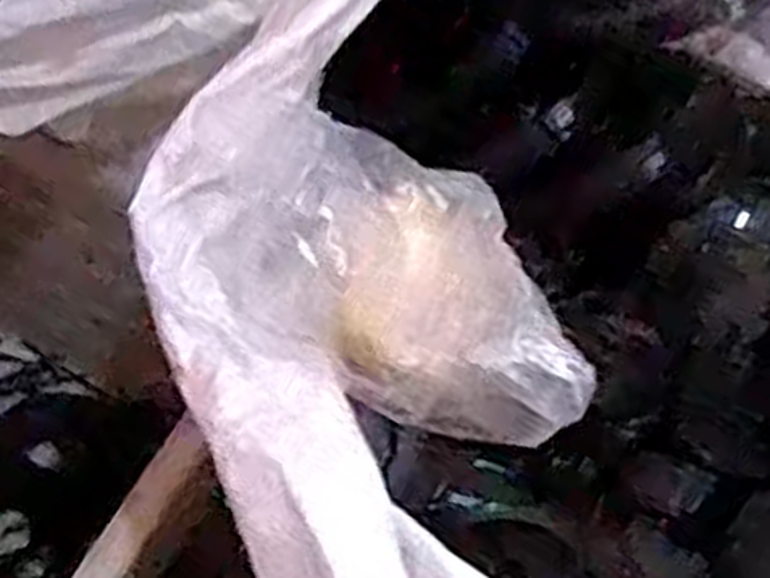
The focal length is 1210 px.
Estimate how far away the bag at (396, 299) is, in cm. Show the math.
Opposite edges: (254, 204), (594, 390)
Real size ≈ 16.6 cm
Size in pixels = √((594 - 254)² + (390 - 204)²) = 388 px
Distance from the camera = focal length × real size / size in pixels = 1210 × 16.6 / 388 = 51.8 cm
